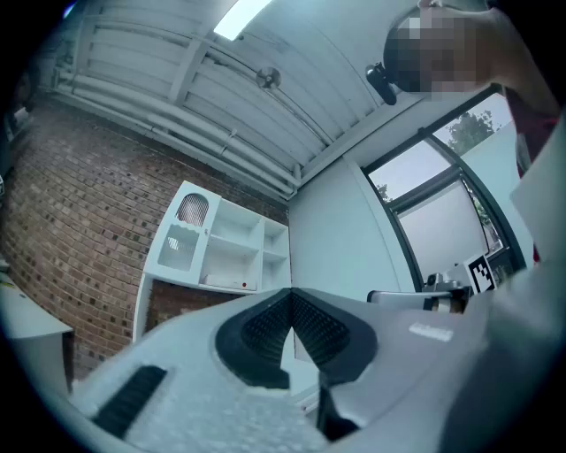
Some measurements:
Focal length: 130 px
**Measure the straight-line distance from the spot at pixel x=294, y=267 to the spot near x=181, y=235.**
approximately 1.168 metres

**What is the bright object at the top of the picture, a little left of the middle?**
It is a ceiling light that is switched on.

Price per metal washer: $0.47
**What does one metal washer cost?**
One metal washer costs $0.47.

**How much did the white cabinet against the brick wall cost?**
Can't tell from the photo.

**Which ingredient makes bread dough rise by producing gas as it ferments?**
Yeast.

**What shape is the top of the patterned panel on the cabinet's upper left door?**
The top of the panel is curved into an arch.

